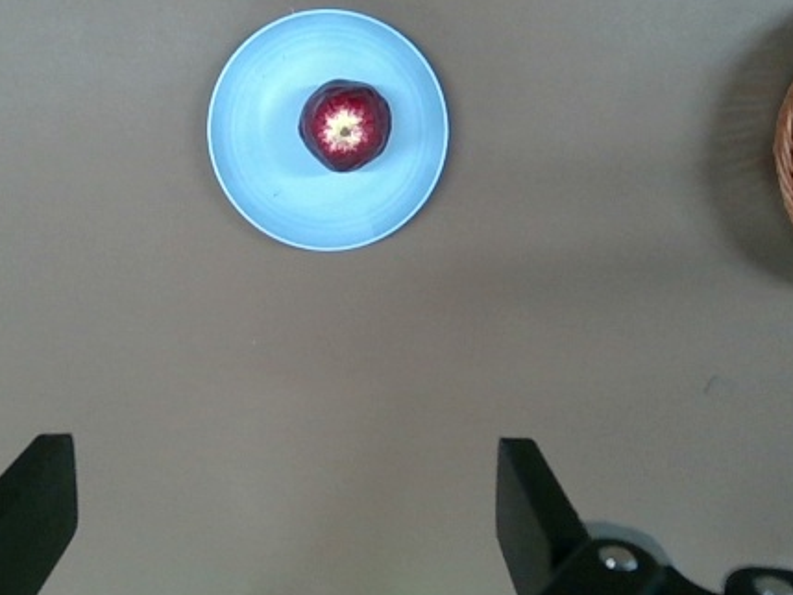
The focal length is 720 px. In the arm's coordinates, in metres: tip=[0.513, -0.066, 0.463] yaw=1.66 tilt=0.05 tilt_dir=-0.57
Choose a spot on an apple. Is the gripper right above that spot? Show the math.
Apple: pixel (348, 113)
Spot straight below the gripper: (336, 213)
Error right in the image ≈ 0.013 m
Error up in the image ≈ 0.084 m
Image right, in the arm's axes = (cos(yaw), sin(yaw)) = (cos(1.66), sin(1.66)) = (-0.089, 0.996)
Image up, in the arm's axes = (-sin(yaw), cos(yaw)) = (-0.996, -0.089)
Move = error right × image right + error up × image up = 0.013 × (-0.089, 0.996) + 0.084 × (-0.996, -0.089) = (-0.085, 0.005) m
New position = tip + move = (0.513, -0.066) + (-0.085, 0.005) = (0.428, -0.061) m
Distance to move = √((-0.085)² + 0.005²) = 0.085 m
Lined up (within 0.02 m)? 0.085 ≥ 0.02, so no
